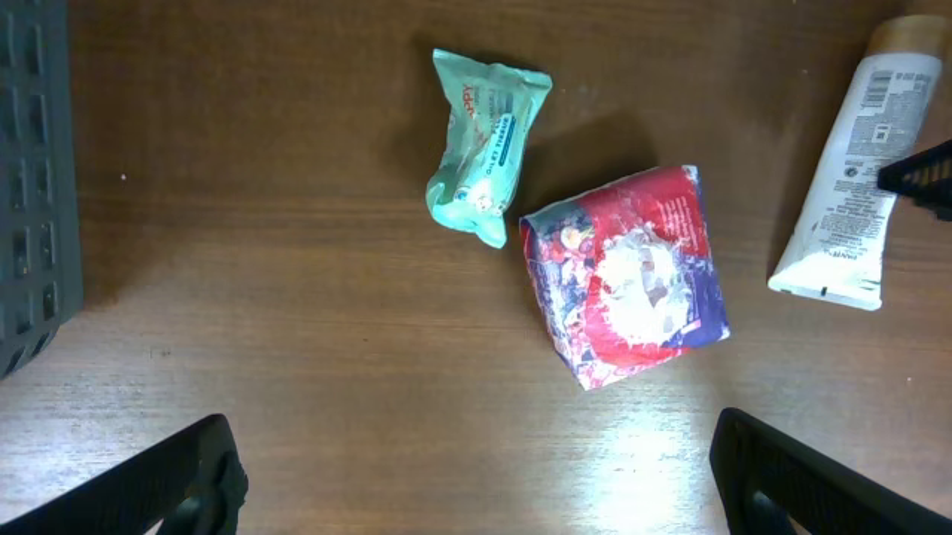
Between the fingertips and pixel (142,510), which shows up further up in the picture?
The fingertips
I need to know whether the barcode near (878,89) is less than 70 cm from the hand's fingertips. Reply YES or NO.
YES
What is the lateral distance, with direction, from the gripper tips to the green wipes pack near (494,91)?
1.1 cm to the right
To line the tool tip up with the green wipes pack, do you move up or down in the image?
Up
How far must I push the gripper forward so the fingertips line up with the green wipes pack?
26.1 cm
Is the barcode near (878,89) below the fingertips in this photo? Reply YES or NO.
NO
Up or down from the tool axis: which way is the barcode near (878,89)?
Up
